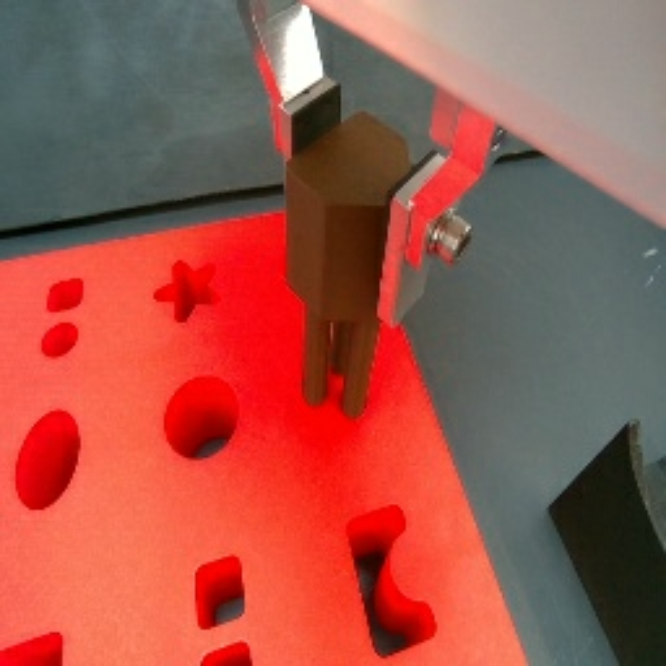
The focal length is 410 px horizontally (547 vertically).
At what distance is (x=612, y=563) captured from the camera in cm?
19.4

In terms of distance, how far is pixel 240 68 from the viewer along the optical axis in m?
0.334

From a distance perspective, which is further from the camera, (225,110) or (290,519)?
(225,110)

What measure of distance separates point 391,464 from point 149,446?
112mm

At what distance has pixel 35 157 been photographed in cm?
31.1

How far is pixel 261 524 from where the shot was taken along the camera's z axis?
174 millimetres

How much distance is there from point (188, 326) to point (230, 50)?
0.203m

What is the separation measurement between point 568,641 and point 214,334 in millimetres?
216

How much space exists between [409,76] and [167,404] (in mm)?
301

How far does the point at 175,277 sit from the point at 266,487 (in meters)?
0.116

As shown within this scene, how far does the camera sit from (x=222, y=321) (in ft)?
0.737

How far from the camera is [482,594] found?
16.5 cm

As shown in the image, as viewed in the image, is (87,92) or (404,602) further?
(87,92)

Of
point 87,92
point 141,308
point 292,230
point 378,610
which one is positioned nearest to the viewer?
point 292,230

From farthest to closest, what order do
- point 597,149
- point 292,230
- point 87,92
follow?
point 87,92 > point 292,230 > point 597,149

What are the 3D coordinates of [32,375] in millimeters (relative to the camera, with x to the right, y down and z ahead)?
(-147, 15, 202)

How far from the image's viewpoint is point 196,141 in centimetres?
33.5

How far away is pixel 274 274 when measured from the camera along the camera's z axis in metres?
0.244

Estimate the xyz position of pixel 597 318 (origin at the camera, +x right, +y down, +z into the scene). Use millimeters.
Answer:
(208, -10, 309)

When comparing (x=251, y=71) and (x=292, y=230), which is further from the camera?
(x=251, y=71)

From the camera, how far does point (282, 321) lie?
0.745 feet

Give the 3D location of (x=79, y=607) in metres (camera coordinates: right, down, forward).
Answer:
(-0.094, 0.078, 0.155)

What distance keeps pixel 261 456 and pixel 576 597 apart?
0.175 metres
